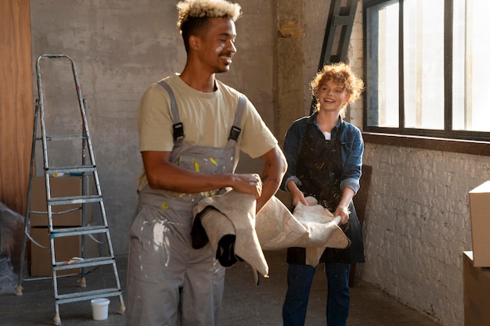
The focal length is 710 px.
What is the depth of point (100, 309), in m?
4.855
